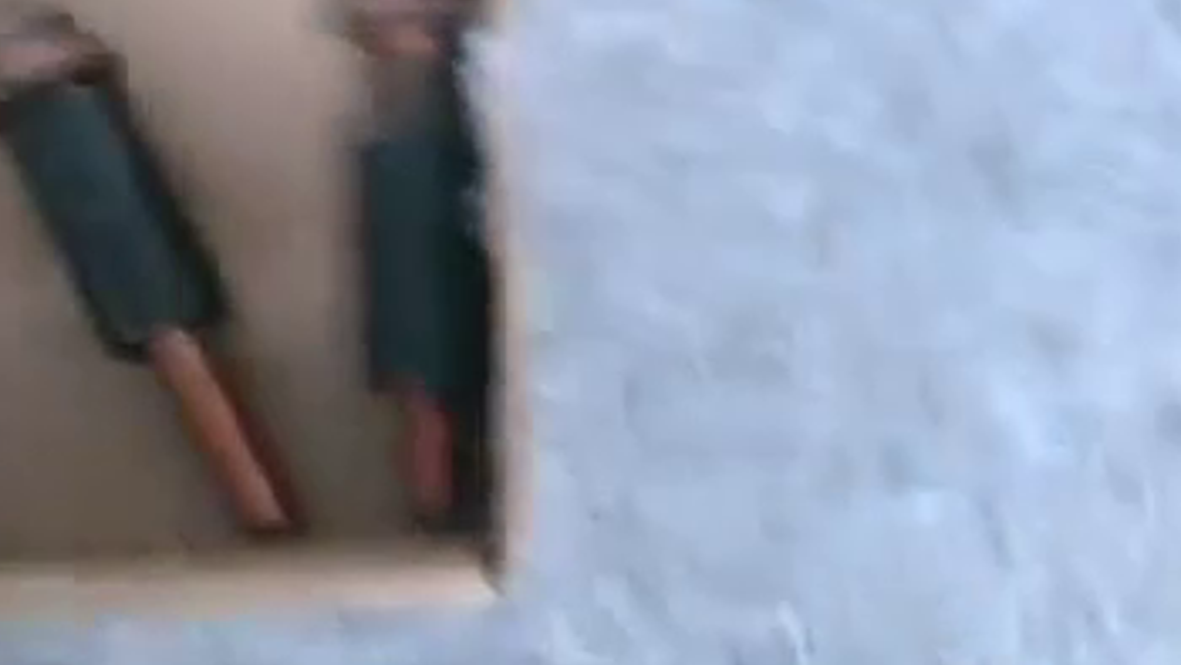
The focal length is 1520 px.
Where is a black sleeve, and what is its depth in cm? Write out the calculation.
Position in the image: (99, 200)
Opposite edges: (45, 84), (168, 325)
Apparent span = sqrt((168 - 45)^2 + (325 - 84)^2) = 271 px
True span: about 3.5 cm
Depth = focal length * true span / apparent span = 1520 * 3.5 / 271 = 19.6 cm
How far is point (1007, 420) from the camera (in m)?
0.22
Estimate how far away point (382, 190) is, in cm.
20.6
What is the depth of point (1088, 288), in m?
0.22
